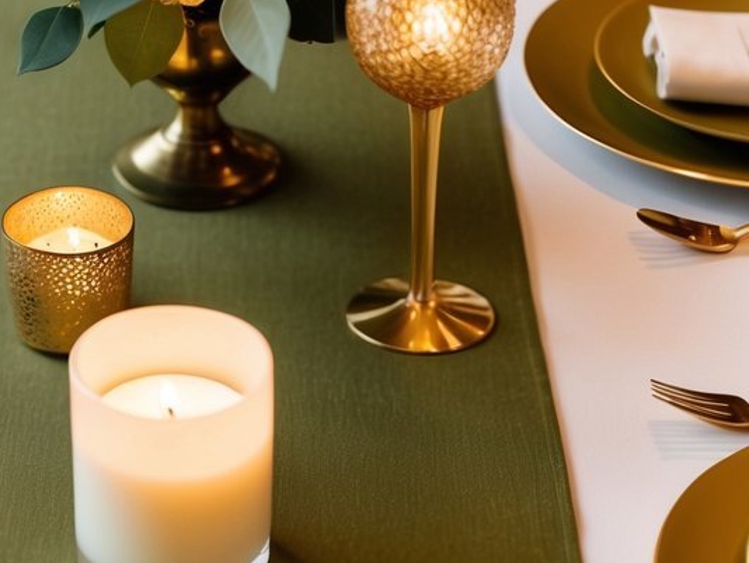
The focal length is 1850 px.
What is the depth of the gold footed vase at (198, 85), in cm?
114.1
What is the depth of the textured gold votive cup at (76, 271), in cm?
98.0
